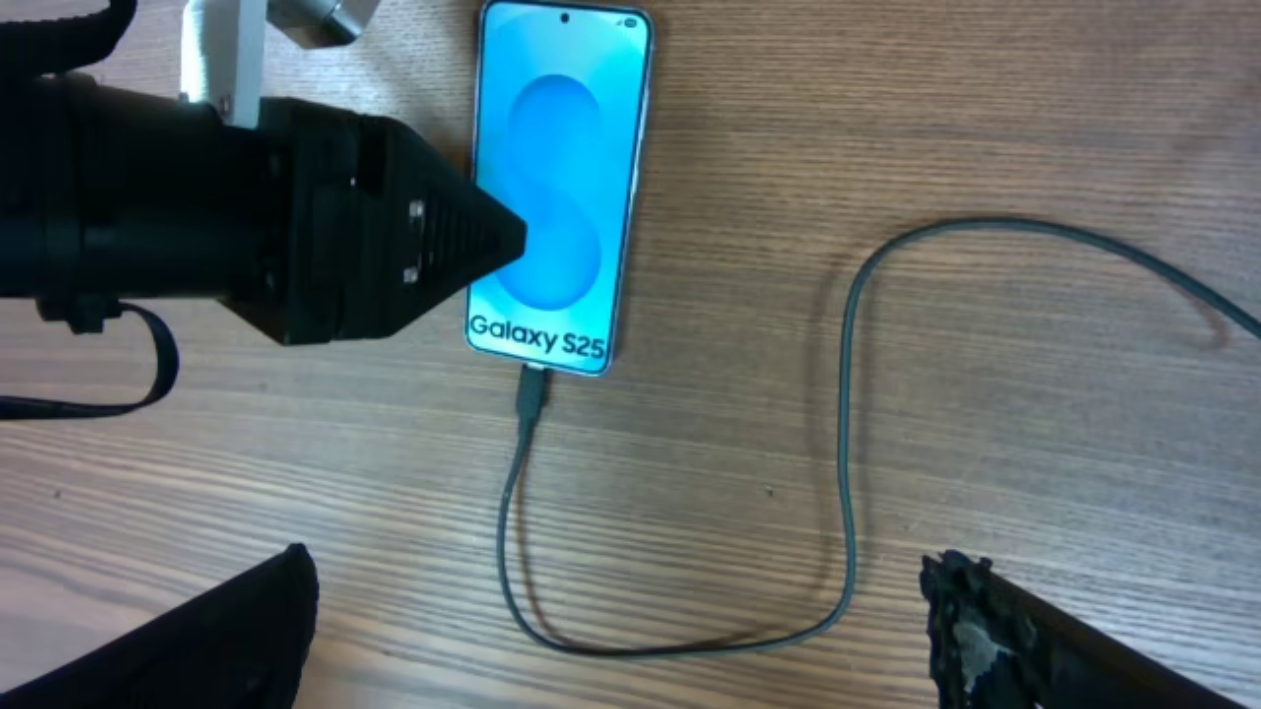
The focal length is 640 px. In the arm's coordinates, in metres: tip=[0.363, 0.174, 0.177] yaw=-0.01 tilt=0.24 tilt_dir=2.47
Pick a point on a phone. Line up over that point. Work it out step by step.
Phone: pixel (566, 52)
Spot straight below the gripper: (708, 313)
Error right in the picture ≈ -0.059 m
Error up in the picture ≈ 0.102 m
Picture right, in the arm's axes = (cos(yaw), sin(yaw)) = (cos(-0.01), sin(-0.01)) = (1.000, -0.010)
Picture up, in the arm's axes = (-sin(yaw), cos(yaw)) = (0.010, 1.000)
Move = error right * picture right + error up * picture up = -0.059 * (1.000, -0.010) + 0.102 * (0.010, 1.000) = (-0.058, 0.103) m
Goal = tip + move = (0.363, 0.174) + (-0.058, 0.103) = (0.305, 0.277) m
Length of the move = sqrt((-0.058)^2 + 0.103^2) = 0.118 m
Lined up already (within 0.02 m)? 0.118 >= 0.02, so no
